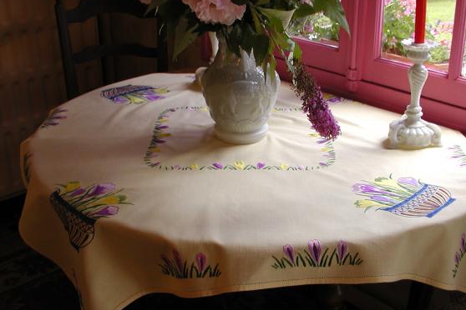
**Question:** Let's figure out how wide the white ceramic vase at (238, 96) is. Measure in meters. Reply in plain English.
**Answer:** The real-world width of the white ceramic vase at (238, 96) is close to 0.165 m.

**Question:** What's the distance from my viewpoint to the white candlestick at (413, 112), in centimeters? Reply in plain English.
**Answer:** The distance from the camera to the white candlestick at (413, 112) is 203.8 cm.

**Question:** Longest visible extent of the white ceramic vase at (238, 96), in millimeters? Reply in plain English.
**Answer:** Judging from the image, the white ceramic vase at (238, 96) is about 238 mm long.

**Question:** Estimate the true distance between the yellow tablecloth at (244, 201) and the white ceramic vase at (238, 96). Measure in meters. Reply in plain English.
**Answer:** Taking depth into account, the yellow tablecloth at (244, 201) and the white ceramic vase at (238, 96) are 0.279 m apart.

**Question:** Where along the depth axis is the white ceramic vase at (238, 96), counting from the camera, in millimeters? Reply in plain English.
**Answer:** The estimated depth of the white ceramic vase at (238, 96) from the camera is 1989 mm.

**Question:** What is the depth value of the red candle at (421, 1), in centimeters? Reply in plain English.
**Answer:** From where the picture was taken, the red candle at (421, 1) is about 190.4 cm away.

